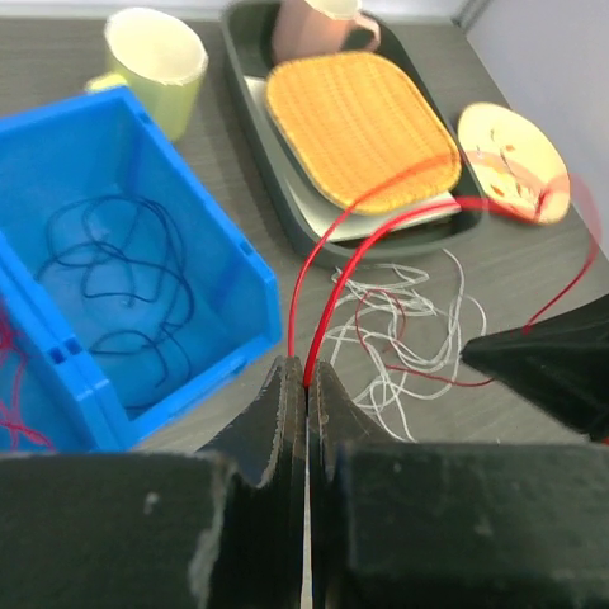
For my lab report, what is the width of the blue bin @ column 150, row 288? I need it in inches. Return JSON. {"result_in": 5.8}
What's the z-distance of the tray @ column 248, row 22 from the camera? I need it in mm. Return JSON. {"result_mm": 578}
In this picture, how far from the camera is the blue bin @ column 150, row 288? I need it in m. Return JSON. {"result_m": 0.450}
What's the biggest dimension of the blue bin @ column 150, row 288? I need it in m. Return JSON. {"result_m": 0.243}
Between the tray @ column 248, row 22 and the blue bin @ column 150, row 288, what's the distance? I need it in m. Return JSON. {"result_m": 0.348}
